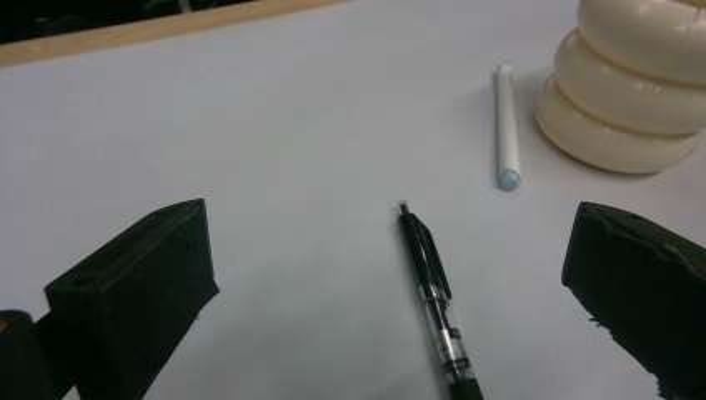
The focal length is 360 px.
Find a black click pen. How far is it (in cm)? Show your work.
Pixel: (433, 289)
Endpoints: (425, 306), (451, 298)
Apparent size = √((451 - 425)² + (306 - 298)²) = 27 px
Actual size ≈ 1.2 cm
Distance = focal length · actual size / apparent size = 360 · 1.2 / 27 = 16.0 cm
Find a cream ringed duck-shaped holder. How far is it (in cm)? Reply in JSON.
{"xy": [633, 82], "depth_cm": 19.5}
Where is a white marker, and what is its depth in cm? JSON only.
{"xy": [507, 127], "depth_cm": 25.6}
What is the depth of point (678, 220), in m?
0.215
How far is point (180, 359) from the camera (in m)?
0.154
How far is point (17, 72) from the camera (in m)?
0.293
